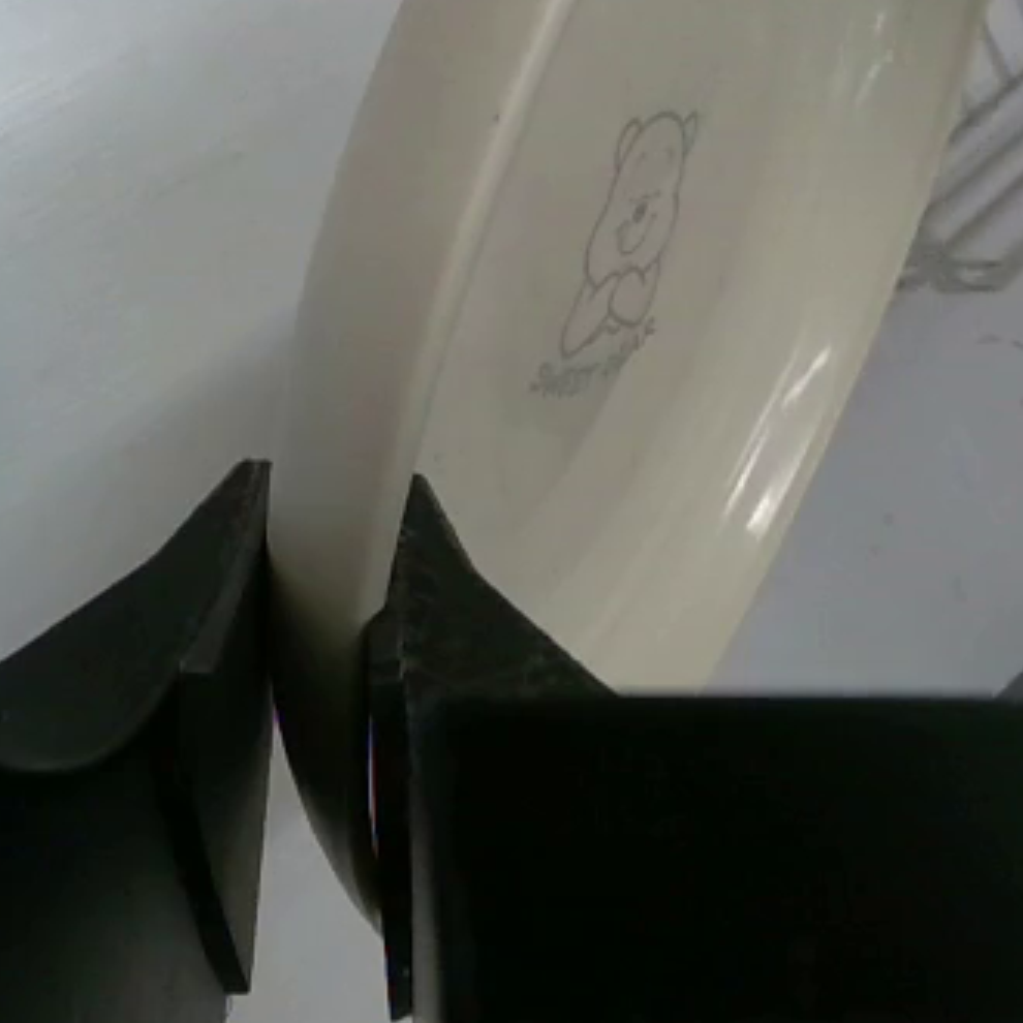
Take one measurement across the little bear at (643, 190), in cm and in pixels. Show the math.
Real span ~ 3.7 cm
Edges: (603, 333), (666, 112)
Span in the image = sqrt((666 - 603)**2 + (333 - 112)**2) = 230 px
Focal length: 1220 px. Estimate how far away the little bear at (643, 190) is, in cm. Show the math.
Distance from the camera = focal length * real span / span in the image = 1220 * 3.7 / 230 = 19.6 cm
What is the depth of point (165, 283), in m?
0.418
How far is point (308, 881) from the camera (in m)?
0.428
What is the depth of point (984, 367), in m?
0.567
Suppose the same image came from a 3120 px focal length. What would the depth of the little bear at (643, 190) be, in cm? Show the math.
Distance from the camera = focal length * real span / span in the image = 3120 * 3.7 / 230 = 50.2 cm
